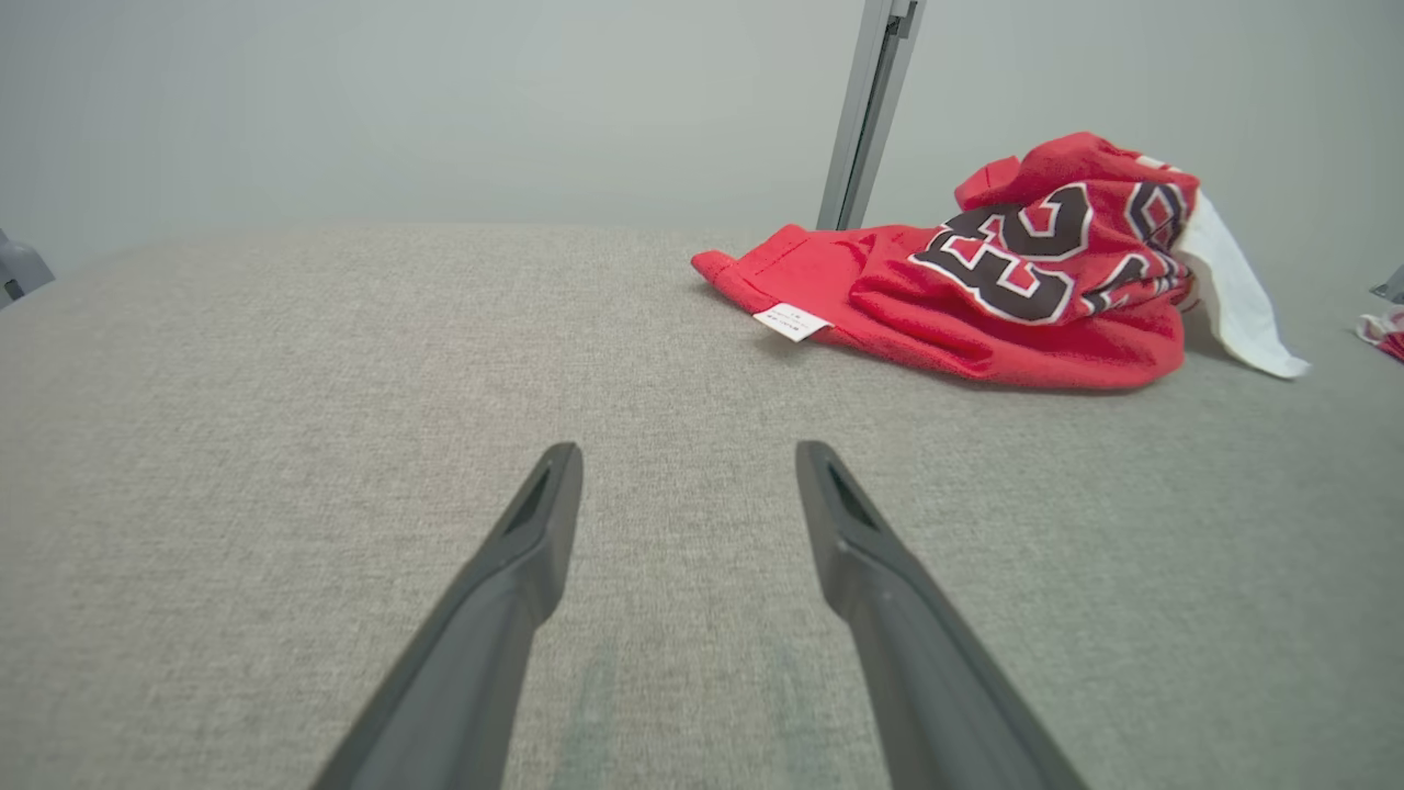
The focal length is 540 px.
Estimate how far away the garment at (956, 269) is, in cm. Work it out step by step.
Physical size ~ 26.2 cm
Edge pixels: (714, 285), (1239, 251)
Apparent size = sqrt((1239 - 714)**2 + (285 - 251)**2) = 526 px
Distance from the camera = focal length * physical size / apparent size = 540 * 26.2 / 526 = 26.9 cm
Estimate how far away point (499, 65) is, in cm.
53.6
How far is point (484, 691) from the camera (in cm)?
6.2
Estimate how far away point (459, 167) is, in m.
0.593
